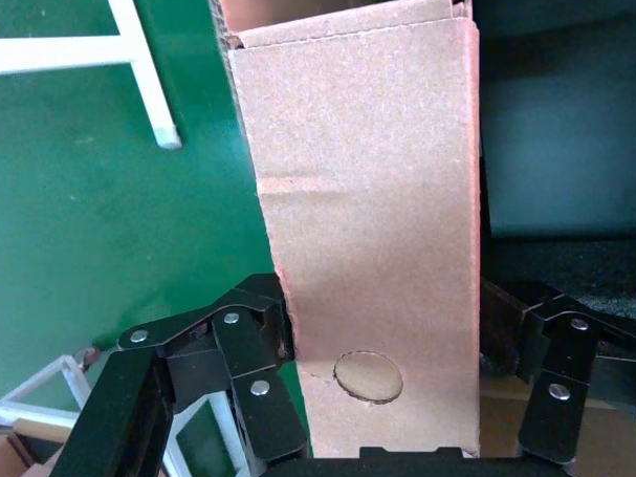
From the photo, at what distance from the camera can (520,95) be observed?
1.171 feet

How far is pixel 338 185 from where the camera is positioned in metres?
0.121

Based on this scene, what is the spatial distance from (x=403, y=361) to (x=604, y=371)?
0.053m

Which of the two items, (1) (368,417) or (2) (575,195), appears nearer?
(1) (368,417)

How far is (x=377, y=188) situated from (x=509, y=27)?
296 mm

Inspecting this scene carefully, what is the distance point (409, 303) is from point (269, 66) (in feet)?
0.238

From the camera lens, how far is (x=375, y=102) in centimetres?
10.9

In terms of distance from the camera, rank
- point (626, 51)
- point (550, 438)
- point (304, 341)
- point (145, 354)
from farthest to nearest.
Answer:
point (626, 51) > point (304, 341) > point (145, 354) > point (550, 438)

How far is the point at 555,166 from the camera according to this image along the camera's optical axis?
37.0 cm

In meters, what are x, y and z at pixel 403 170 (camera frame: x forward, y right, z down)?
(0.113, 0.022, -0.017)

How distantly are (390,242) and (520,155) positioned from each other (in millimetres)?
306

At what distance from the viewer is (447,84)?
4.04 inches

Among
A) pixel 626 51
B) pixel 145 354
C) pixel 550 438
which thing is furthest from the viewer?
pixel 626 51

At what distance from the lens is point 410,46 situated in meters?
0.102

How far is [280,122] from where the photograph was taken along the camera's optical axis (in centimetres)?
11.9

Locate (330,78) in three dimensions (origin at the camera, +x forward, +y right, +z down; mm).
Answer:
(111, 3, -39)

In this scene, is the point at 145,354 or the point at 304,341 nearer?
the point at 145,354

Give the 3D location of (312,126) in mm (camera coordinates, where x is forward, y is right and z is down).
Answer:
(117, -1, -29)

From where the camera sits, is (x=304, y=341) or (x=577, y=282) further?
(x=577, y=282)

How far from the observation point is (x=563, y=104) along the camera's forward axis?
347 millimetres

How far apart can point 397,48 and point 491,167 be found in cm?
31.8

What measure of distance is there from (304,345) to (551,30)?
1.047ft

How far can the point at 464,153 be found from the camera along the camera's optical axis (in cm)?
10.7
